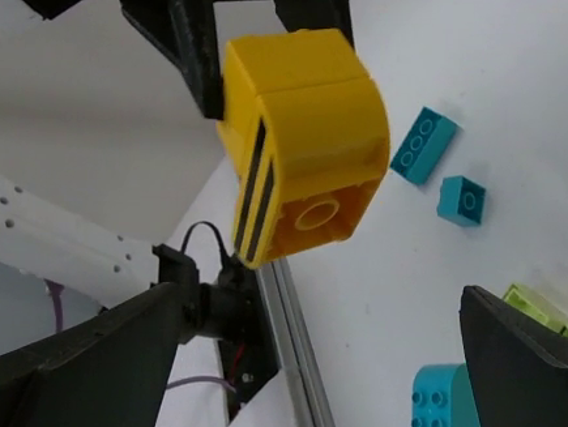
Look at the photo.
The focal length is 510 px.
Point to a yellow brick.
column 303, row 135

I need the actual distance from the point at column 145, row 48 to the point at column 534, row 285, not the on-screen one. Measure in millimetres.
About 564 mm.

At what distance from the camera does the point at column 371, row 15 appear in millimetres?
Roughly 616 mm.

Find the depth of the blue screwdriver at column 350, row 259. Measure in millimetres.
I can't find the blue screwdriver in this picture.

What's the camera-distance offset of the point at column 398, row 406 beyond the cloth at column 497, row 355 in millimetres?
I can't tell, because I don't see any cloth.

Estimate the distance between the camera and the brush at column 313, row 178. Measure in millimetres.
I don't see a brush.

